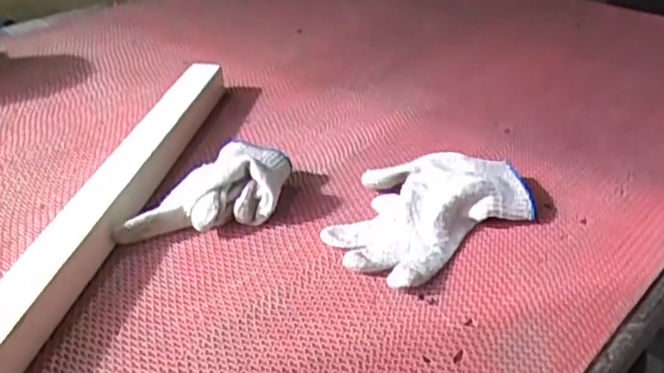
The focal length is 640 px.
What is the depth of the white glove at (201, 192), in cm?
54.1
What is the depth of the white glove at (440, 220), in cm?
53.2
